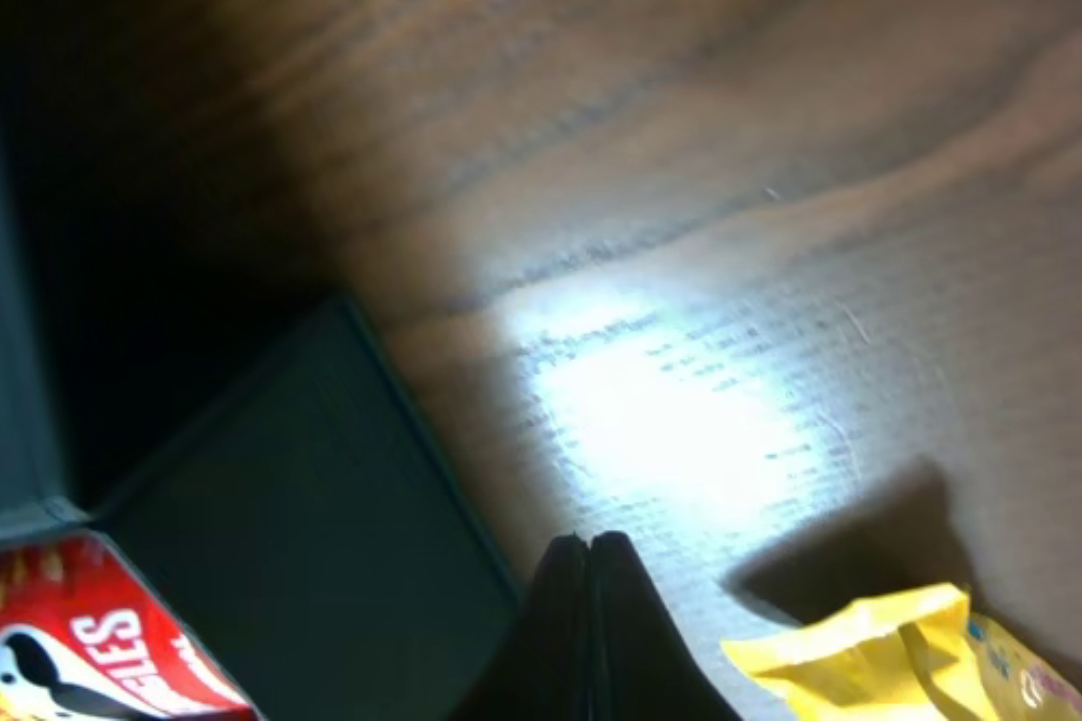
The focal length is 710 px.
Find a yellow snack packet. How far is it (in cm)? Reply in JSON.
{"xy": [905, 659], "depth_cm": 16.9}
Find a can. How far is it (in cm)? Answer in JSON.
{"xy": [40, 637], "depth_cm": 13.8}
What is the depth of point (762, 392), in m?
0.167
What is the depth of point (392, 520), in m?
0.161
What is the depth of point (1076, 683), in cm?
19.4
